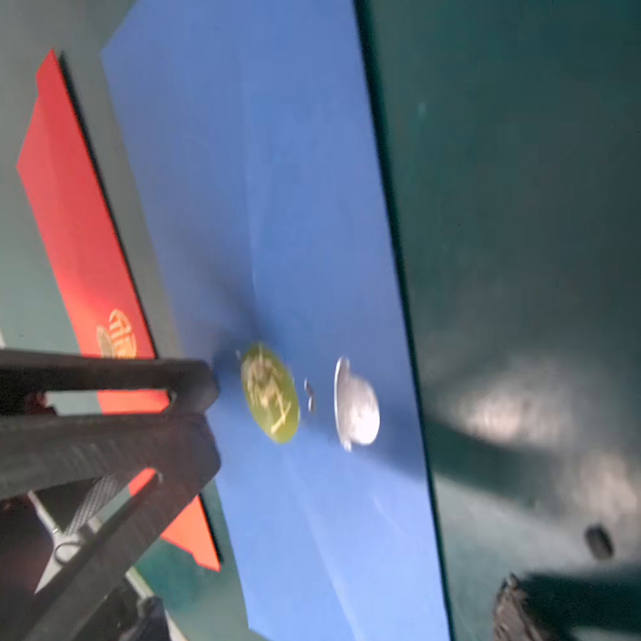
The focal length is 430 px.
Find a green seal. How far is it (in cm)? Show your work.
Pixel: (267, 379)
Edge pixels: (258, 343), (283, 443)
Size in the image = sqrt((283 - 258)^2 + (443 - 343)^2) = 103 px
Actual size: about 3.0 cm
Distance from the camera = focal length * actual size / size in the image = 430 * 3.0 / 103 = 12.5 cm
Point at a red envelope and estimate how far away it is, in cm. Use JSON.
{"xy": [53, 164], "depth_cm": 21.0}
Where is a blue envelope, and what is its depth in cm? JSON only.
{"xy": [237, 78], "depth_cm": 10.6}
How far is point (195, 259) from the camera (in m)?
0.143
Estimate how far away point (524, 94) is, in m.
0.065
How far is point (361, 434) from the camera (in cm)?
11.1
